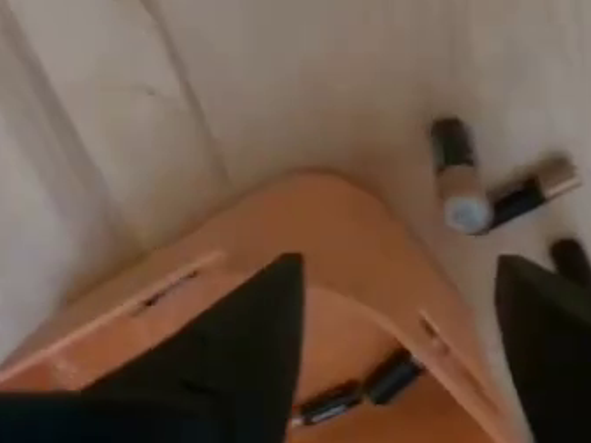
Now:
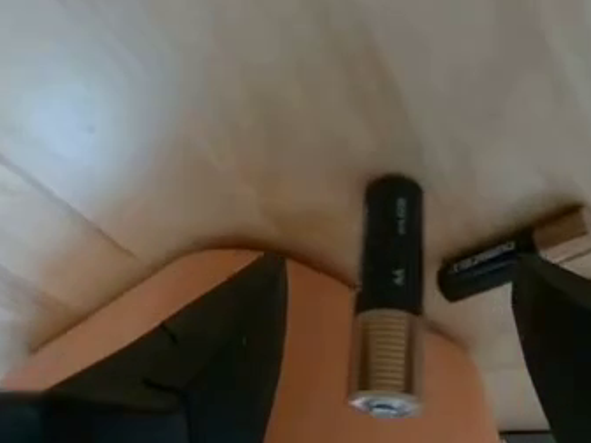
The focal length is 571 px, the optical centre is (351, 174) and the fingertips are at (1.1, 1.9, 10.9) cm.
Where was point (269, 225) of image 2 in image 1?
[350, 160]
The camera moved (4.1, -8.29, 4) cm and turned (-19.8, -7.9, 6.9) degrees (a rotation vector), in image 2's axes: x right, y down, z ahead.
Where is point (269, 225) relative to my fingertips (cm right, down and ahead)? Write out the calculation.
In image 1: (350, 160)
Lens distortion: small
With the camera's turn undone = (350, 160) rotated by (19.8, 7.9, -6.9) degrees = (418, -53)
Parallax in y = -53 − 225 = -278 px
Pixels from centre = -53 − 174 = -227 px
Depth = (focal length × move down − pixels from centre × move ahead) / parallax = (571 × (-8.29) − (-227) × 4) / (-278) = (-4733.59 − (-908)) / (-278) = -3825.59 / (-278) = 13.8 cm
Right of the camera = (x − centre x) × depth / focal length = (269 − 351) × 13.8 / 571 = -2.0 cm
Down from the camera = (y − centre y) × depth / focal length = (225 − 174) × 13.8 / 571 = 1.2 cm
Offset = (right, down, depth) − fingertips = (-2.0, 1.2, 13.8) − (1.1, 1.9, 10.9) = (-3.1, -0.7, 2.9) cm
Between the fingers? no
